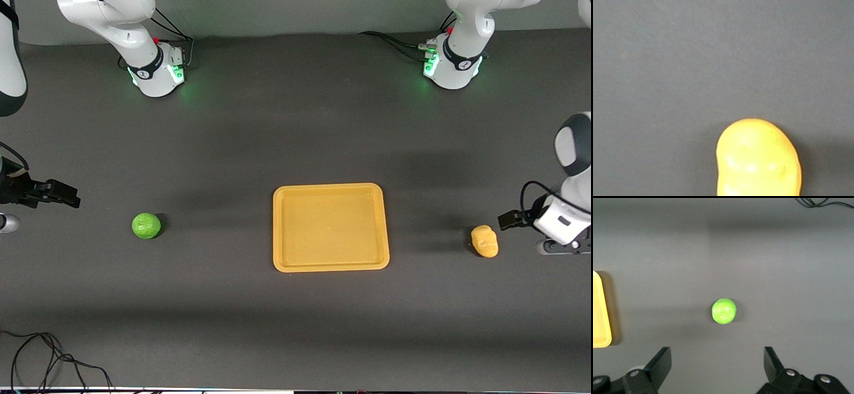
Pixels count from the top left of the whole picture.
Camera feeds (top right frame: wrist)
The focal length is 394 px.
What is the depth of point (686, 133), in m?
0.323
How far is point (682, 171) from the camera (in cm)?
32.9
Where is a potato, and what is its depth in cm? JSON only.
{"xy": [757, 179], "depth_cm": 27.7}
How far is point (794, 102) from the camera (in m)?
0.318
